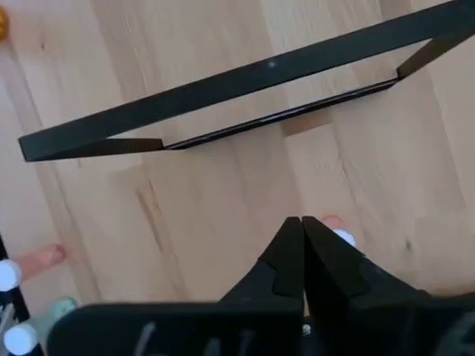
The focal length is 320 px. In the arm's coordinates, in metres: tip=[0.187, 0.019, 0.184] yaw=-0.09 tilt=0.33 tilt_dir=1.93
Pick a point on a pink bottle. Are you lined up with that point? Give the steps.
Pink bottle: at (13, 271)
Going straight down, the gripper lands at: (316, 182)
Error right in the image ~ -0.274 m
Error up in the image ~ -0.082 m
Image right, in the arm's axes = (cos(yaw), sin(yaw)) = (cos(-0.09), sin(-0.09)) = (0.996, -0.090)
Image up, in the arm's axes = (-sin(yaw), cos(yaw)) = (0.090, 0.996)
Move = error right * image right + error up * image up = -0.274 * (0.996, -0.090) + (-0.082) * (0.090, 0.996) = (-0.280, -0.057) m
Target = tip + move = (0.187, 0.019) + (-0.280, -0.057) = (-0.093, -0.038) m
Length of the move = sqrt((-0.280)**2 + (-0.057)**2) = 0.286 m
Lined up (within 0.02 m)? 0.286 >= 0.02, so no
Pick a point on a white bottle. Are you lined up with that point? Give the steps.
White bottle: at (27, 334)
Going straight down, the gripper lands at: (316, 182)
Error right in the image ~ -0.261 m
Error up in the image ~ -0.140 m
Image right, in the arm's axes = (cos(yaw), sin(yaw)) = (cos(-0.09), sin(-0.09)) = (0.996, -0.090)
Image up, in the arm's axes = (-sin(yaw), cos(yaw)) = (0.090, 0.996)
Move = error right * image right + error up * image up = -0.261 * (0.996, -0.090) + (-0.140) * (0.090, 0.996) = (-0.273, -0.116) m
Target = tip + move = (0.187, 0.019) + (-0.273, -0.116) = (-0.086, -0.097) m
Length of the move = sqrt((-0.273)**2 + (-0.116)**2) = 0.297 m
Lined up (within 0.02 m)? 0.297 >= 0.02, so no
